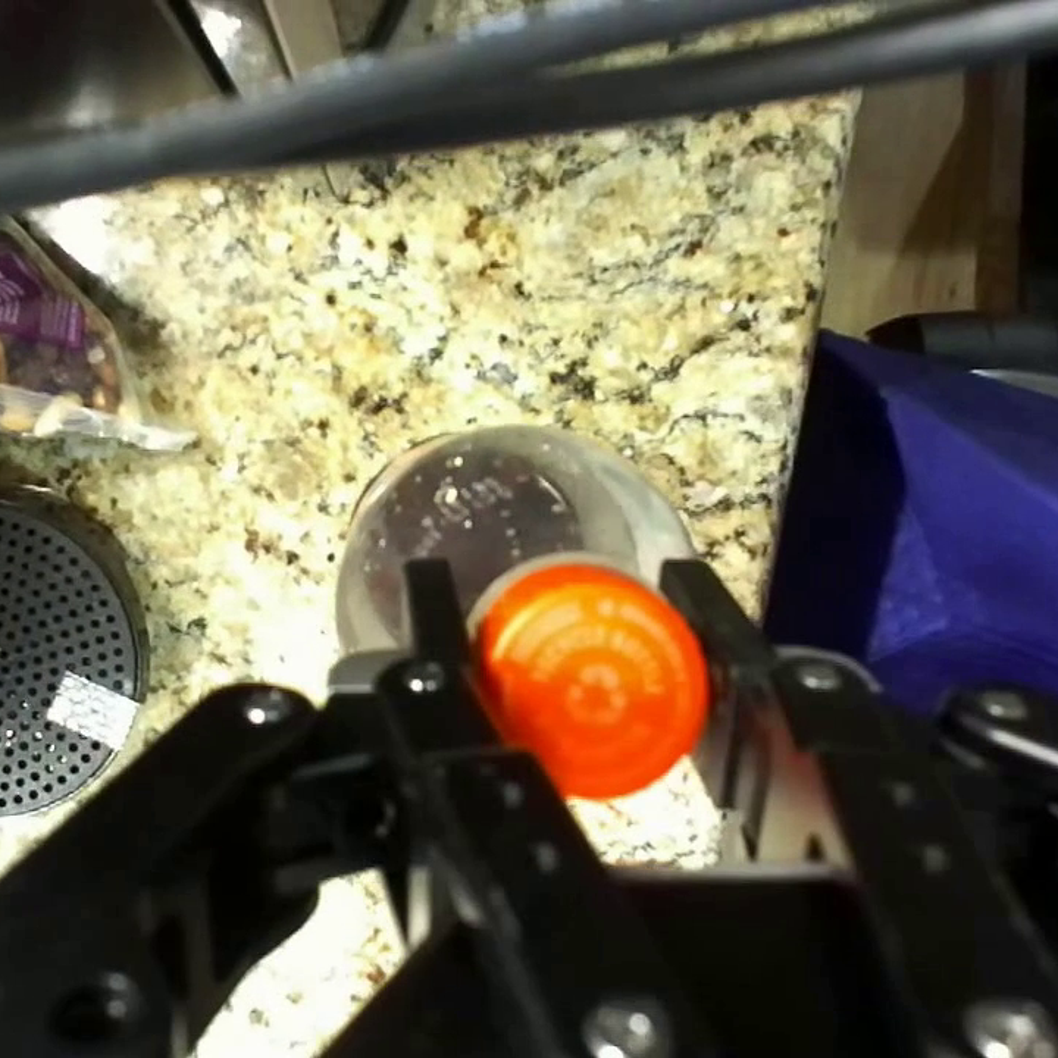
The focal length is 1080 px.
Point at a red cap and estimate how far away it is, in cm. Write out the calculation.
Position in the image: (588, 651)
Edge pixels: (504, 587), (676, 760)
Apparent size = sqrt((676 - 504)**2 + (760 - 587)**2) = 244 px
Physical size ~ 3.2 cm
Depth = focal length * physical size / apparent size = 1080 * 3.2 / 244 = 14.2 cm
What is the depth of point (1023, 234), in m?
1.134
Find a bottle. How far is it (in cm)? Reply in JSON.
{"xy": [548, 578], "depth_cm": 14.9}
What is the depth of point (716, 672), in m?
0.144
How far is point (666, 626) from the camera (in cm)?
14.5
